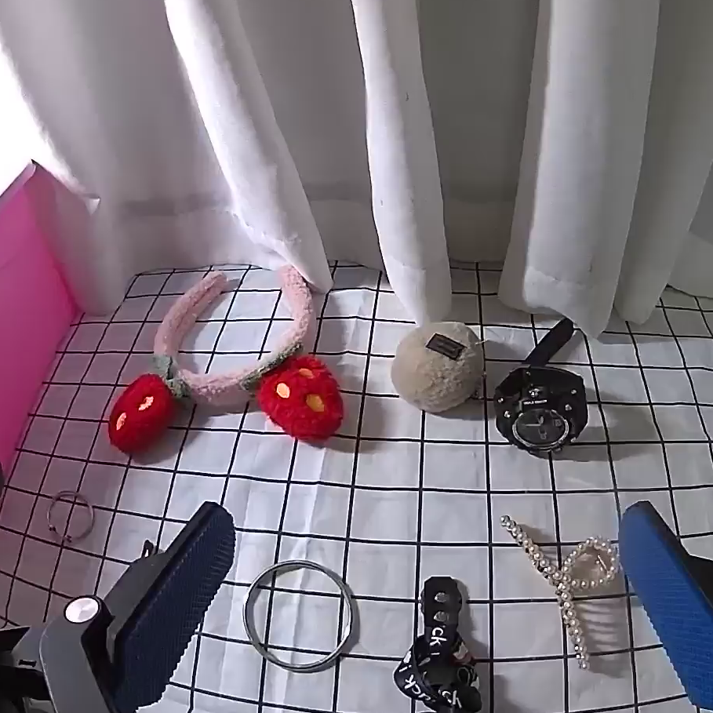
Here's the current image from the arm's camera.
> Of the two, the pearl hair clip @ <570, 576> and the black grid @ <700, 447>, which one is farther back?
The black grid
> What is the true 3D distance from the black lettered strap @ <437, 674> to the black watch @ <539, 412>, in metres?
0.181 meters
> Let's figure out how wide the beige fluffy ball @ <438, 369> is. Use metres.
0.068 meters
> Depth comparison between the black lettered strap @ <437, 674> and the black watch @ <539, 412>: which is farther?
The black watch
> Now find how far the beige fluffy ball @ <438, 369> is from the black grid @ <700, 447>. Use metres.
0.224 meters
